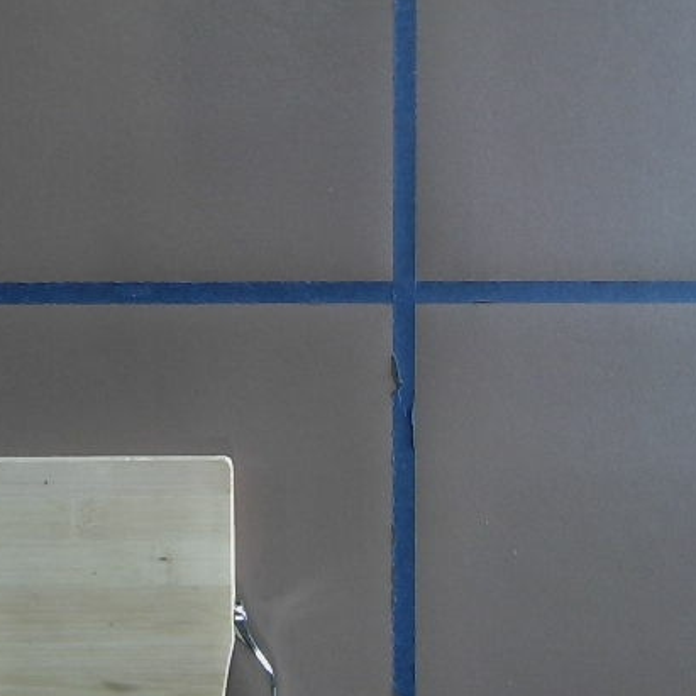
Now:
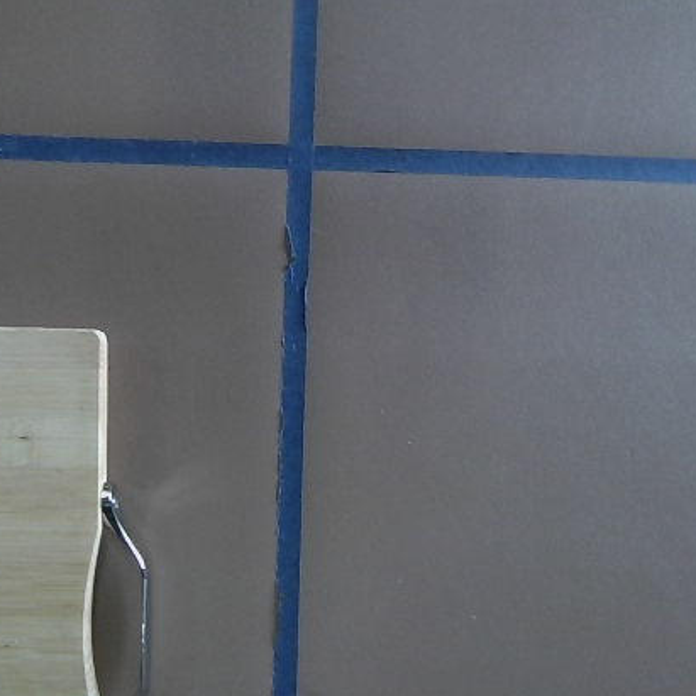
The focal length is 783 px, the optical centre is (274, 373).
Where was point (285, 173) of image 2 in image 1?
[390, 307]
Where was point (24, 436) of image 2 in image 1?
[163, 557]
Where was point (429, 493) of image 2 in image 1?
[534, 599]
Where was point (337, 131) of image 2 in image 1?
[437, 267]
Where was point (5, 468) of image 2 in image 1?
[147, 587]
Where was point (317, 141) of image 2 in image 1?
[419, 277]
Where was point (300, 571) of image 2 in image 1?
[416, 675]
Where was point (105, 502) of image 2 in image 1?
[237, 615]
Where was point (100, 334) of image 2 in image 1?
[229, 461]
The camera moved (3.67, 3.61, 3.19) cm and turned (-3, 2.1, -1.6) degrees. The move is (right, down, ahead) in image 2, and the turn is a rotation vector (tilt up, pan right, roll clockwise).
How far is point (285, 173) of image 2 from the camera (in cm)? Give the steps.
Match in image 1: (390, 307)
Lens distortion: small
With the camera's turn undone = (390, 307) rotated by (3, -2.1, 1.6) degrees = (364, 269)
Disparity in y = 269 - 173 = 96 px
Pixels from centre = 269 - 373 = -104 px
Depth = (focal length * move down - pixels from centre * move ahead) / disparity = (783 * 3.61 - (-104) * 3.19) / 96 = (2826.63 - (-331.76)) / 96 = 3158.39 / 96 = 32.9 cm
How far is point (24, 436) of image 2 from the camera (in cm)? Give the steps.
Match in image 1: (163, 557)
Lens distortion: small
With the camera's turn undone = (163, 557) rotated by (3, -2.1, 1.6) degrees = (130, 512)
Disparity in x = 130 - 24 = 106 px
Pixels from centre = 130 - 274 = -144 px
Depth = (focal length * move right - pixels from centre * move ahead) / disparity = (783 * 3.67 - (-144) * 3.19) / 106 = (2873.61 - (-459.36)) / 106 = 3332.97 / 106 = 31.4 cm
